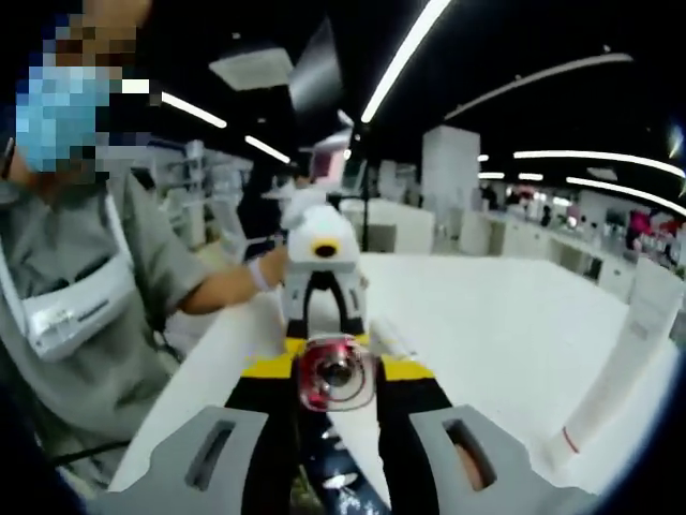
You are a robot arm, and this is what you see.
i need the depth for the surface at (420, 226)
(in feet) Reply in plain English.
From the lens, the surface at (420, 226) is about 6.9 ft away.
Straight-line distance, the surface at (411, 81) to the surface at (182, 152) (feet)? Reply in plain English.
distance from the surface at (411, 81) to the surface at (182, 152) is roughly 15.4 ft
What is the direct line distance between the surface at (459, 195) and the surface at (474, 340) (feet)? Reply in plain English.
The distance from the surface at (459, 195) to the surface at (474, 340) is 14.7 ft.
i need the depth for the surface at (488, 302)
(in feet) Reply in plain English.
Relative to the camera, the surface at (488, 302) sits at a depth of 1.3 ft.
Give me the depth of the surface at (459, 195). (in feet) Reply in plain English.
From the viewpoint of this photo, the surface at (459, 195) is 13.0 ft away.
Length of the straight line joining the surface at (488, 302) and the surface at (414, 381) (feet)? Reply in plain English.
A straight line from the surface at (488, 302) to the surface at (414, 381) would be 1.4 ft long.
What is the distance between the camera and the surface at (182, 152) (feet)? Reply in plain English.
The surface at (182, 152) has a depth from the camera of 12.0 ft.
Guess how far the surface at (411, 81) is from the lens. (in feet) Reply in plain English.
The surface at (411, 81) sits 9.1 ft from the camera.
